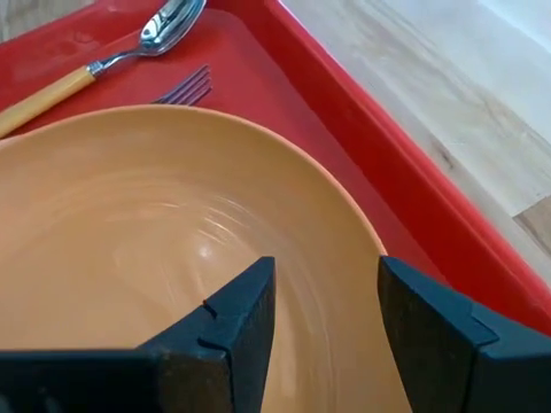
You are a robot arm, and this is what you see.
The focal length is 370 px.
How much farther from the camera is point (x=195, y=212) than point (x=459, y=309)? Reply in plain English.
The distance from the camera to point (x=195, y=212) exceeds that to point (x=459, y=309) by 0.111m.

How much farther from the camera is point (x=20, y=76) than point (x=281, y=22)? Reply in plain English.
The distance from the camera to point (x=20, y=76) exceeds that to point (x=281, y=22) by 0.047m.

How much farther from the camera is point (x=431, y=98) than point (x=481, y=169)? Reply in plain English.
The distance from the camera to point (x=431, y=98) exceeds that to point (x=481, y=169) by 0.028m.

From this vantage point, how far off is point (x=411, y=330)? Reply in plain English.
The camera's distance to point (x=411, y=330) comes out to 0.081m.

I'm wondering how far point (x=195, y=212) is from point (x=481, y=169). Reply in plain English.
distance from point (x=481, y=169) to point (x=195, y=212) is roughly 0.144m

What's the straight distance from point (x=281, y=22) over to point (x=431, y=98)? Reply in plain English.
A string stretched from point (x=281, y=22) to point (x=431, y=98) would measure 0.103m.

